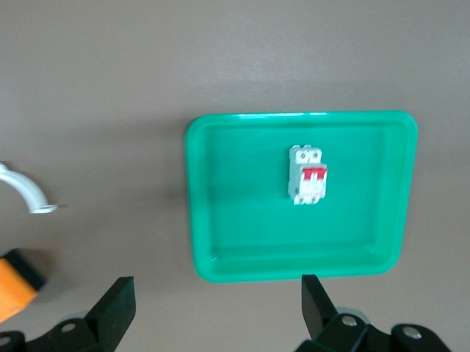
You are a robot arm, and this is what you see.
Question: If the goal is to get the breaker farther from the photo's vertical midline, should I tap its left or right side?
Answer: left

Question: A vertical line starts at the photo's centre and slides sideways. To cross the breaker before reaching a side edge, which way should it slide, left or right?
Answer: right

